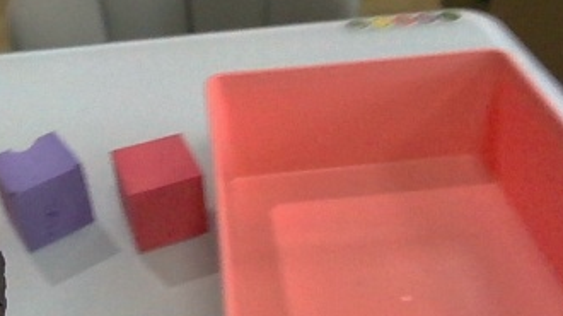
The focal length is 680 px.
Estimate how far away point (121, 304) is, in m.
0.481
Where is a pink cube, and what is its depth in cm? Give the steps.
Pixel: (159, 178)
Edge pixels: (148, 142), (177, 242)
Apparent span = sqrt((177 - 148)^2 + (242 - 142)^2) = 104 px
Physical span ≈ 8.0 cm
Distance from the camera = focal length * physical span / apparent span = 680 * 8.0 / 104 = 52.3 cm
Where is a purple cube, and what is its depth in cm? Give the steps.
Pixel: (41, 181)
Edge pixels: (27, 150), (63, 235)
Apparent span = sqrt((63 - 27)^2 + (235 - 150)^2) = 92 px
Physical span ≈ 7.3 cm
Distance from the camera = focal length * physical span / apparent span = 680 * 7.3 / 92 = 54.0 cm
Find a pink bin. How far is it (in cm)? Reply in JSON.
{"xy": [410, 202], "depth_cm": 53.5}
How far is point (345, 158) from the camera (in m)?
0.574
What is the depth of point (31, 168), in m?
0.521
